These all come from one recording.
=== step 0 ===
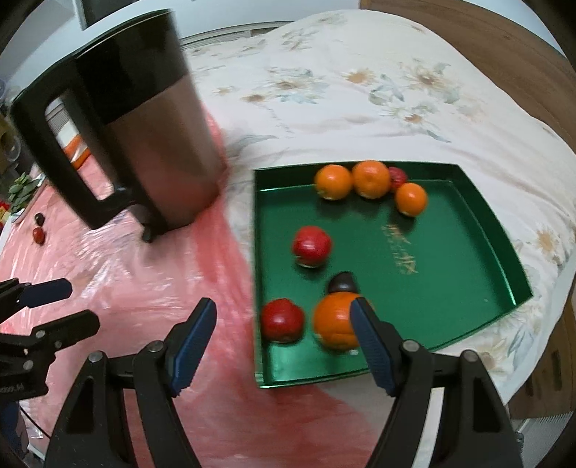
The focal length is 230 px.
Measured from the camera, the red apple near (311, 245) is 19 cm away.
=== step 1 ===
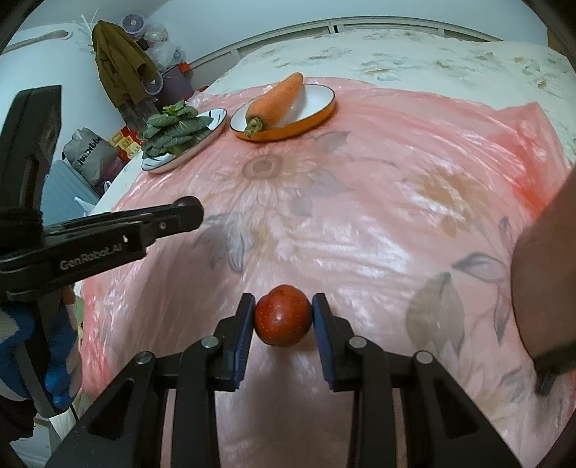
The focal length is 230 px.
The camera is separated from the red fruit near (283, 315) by 10 cm.
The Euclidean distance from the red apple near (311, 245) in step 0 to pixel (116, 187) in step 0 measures 20 cm.
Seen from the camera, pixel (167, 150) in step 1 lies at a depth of 32 cm.
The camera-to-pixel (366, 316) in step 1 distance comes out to 13 cm.
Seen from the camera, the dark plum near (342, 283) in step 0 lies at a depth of 17 cm.
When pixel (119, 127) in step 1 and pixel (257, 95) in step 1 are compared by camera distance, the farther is pixel (119, 127) in step 1.
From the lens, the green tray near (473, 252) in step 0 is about 20 cm away.
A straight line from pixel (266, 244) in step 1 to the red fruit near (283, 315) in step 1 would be 9 cm long.
